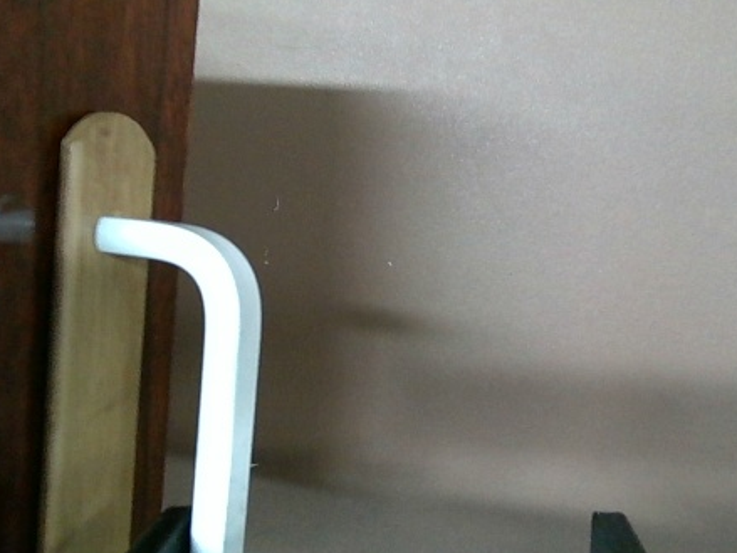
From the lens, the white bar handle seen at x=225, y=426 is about 5.3 inches away.
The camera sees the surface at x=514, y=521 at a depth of 10.4 inches.
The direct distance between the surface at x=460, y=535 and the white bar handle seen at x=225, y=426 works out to 6.7 inches.
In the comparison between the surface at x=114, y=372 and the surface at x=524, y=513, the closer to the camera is the surface at x=114, y=372.
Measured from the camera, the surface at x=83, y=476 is 6.0 inches away.
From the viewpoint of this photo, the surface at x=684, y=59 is 9.2 inches away.
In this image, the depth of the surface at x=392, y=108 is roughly 10.5 inches.
